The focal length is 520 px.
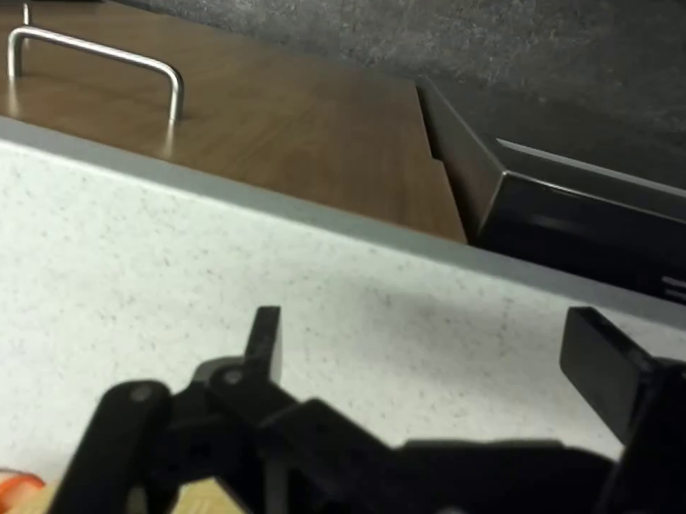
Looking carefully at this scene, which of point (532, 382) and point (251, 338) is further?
point (532, 382)

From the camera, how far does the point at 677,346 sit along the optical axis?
20.7 centimetres

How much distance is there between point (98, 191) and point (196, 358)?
0.287 ft

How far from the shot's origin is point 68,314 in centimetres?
24.3

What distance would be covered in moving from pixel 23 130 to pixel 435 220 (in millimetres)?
198

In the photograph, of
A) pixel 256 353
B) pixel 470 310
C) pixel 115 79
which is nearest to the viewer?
pixel 256 353

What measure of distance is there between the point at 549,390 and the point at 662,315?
52mm

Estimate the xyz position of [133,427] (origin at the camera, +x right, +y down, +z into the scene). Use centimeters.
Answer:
(-3.9, 3.2, 9.6)

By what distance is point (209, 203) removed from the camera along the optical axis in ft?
0.697

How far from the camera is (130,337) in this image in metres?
0.244

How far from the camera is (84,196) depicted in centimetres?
21.7

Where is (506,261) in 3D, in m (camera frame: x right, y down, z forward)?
(0.068, 0.002, 0.224)

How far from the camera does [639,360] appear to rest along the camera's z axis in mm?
129

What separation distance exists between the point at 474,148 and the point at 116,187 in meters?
0.210

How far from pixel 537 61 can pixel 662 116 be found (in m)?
0.244

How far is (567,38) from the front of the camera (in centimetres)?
92.3

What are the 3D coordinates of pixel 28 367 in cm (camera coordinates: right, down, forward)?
(-16.1, 5.6, 26.0)

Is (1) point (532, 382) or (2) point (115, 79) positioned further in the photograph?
(2) point (115, 79)

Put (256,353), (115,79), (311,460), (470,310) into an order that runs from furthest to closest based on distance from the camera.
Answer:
(115,79) → (470,310) → (256,353) → (311,460)

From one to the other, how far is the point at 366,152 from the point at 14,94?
0.717ft

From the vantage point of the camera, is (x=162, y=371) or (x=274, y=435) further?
(x=162, y=371)

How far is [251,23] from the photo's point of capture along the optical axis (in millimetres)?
968

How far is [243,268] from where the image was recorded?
221mm
